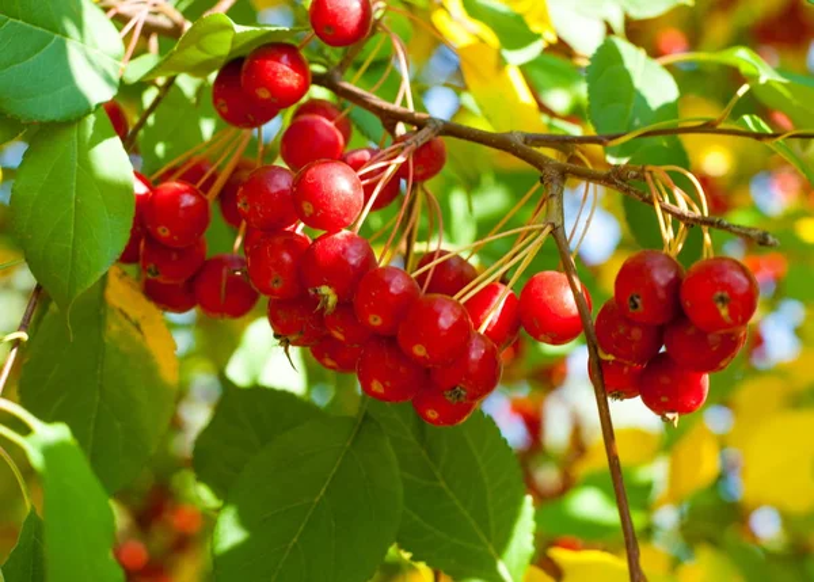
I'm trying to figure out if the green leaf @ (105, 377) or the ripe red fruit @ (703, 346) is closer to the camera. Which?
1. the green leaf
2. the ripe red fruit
2
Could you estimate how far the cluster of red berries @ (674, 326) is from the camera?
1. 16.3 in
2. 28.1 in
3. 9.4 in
3
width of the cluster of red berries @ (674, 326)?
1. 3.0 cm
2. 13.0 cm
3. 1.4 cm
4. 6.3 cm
1
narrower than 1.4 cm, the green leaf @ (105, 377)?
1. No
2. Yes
1
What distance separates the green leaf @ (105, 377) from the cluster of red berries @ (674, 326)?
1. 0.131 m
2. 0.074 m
1
